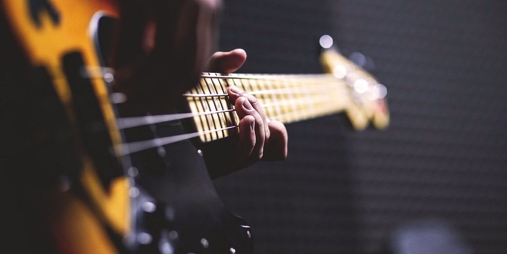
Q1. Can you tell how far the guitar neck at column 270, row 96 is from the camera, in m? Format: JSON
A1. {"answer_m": 0.682}

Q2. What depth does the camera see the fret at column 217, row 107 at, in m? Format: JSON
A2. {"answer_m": 0.568}

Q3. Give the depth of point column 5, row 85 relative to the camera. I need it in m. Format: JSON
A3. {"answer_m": 0.402}

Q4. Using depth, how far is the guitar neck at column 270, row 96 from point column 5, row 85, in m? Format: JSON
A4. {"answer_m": 0.332}

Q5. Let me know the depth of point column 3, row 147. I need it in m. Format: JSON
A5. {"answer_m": 0.399}

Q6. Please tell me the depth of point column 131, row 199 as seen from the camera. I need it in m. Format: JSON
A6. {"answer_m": 0.448}

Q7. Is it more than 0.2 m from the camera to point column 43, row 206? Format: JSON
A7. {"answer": true}

